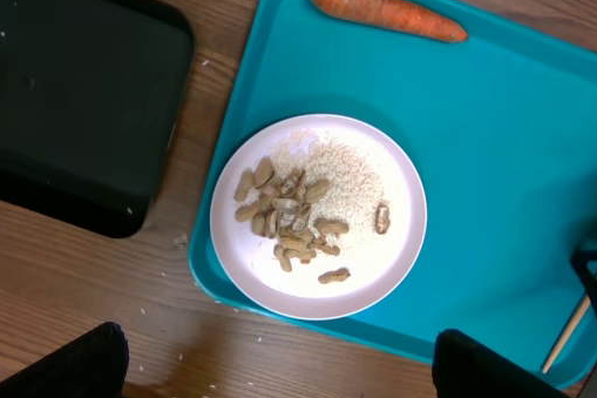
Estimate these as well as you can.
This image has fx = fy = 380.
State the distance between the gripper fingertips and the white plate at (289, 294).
27.3 cm.
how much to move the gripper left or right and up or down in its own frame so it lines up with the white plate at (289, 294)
Right 0.7 cm / down 16.1 cm.
